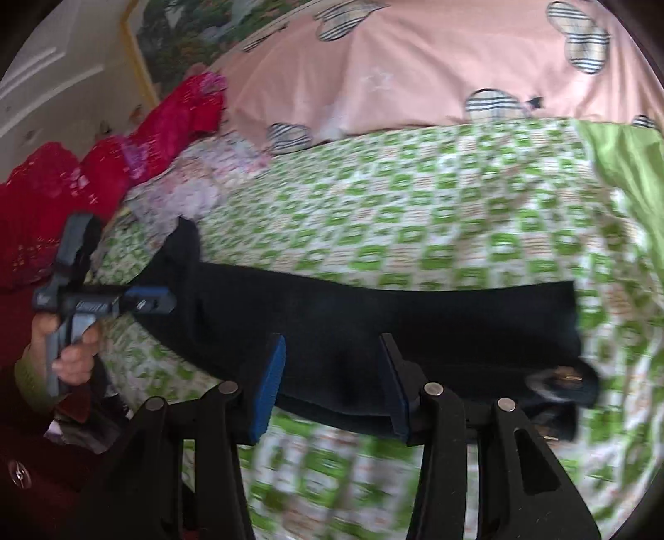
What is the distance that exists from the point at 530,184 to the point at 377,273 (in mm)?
277

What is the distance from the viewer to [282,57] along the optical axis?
47.8 centimetres

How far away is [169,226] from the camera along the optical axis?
0.597 meters

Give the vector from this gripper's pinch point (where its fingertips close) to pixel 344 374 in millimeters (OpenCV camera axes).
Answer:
(10, 39, 54)

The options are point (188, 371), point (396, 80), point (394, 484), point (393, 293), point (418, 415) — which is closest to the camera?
point (418, 415)

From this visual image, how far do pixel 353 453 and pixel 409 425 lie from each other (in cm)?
11.4

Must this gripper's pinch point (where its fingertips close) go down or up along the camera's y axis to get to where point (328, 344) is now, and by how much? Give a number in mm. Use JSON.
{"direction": "down", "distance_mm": 22}

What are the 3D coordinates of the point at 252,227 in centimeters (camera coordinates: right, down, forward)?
(-15.0, -9.1, 48.1)

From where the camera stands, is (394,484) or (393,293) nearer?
(394,484)

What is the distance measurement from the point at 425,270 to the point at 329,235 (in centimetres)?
15.7

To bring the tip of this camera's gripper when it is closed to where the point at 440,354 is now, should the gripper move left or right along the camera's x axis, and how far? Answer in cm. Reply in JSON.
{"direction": "right", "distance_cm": 7.7}

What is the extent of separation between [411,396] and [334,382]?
4.66 inches

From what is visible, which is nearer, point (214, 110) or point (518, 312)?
point (518, 312)

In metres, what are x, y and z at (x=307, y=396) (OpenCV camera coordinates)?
(-0.017, 0.096, 0.183)

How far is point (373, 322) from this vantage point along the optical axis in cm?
20.6

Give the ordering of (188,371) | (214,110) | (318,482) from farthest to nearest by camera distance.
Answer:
(214,110), (188,371), (318,482)

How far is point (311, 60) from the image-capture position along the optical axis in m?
0.459

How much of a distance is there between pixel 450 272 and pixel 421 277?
3.2cm

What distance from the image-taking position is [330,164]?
0.525 meters

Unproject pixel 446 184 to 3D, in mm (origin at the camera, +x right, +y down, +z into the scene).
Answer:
(194, -150, 374)

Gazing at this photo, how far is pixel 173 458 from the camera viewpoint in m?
0.051

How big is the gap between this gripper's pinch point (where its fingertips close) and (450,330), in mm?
94

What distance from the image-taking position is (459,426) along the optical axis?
0.182 ft

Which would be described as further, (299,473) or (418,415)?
(299,473)

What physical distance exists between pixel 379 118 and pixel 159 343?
23.95 inches

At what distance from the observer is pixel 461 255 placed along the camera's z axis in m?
0.254

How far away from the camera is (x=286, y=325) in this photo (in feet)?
0.784
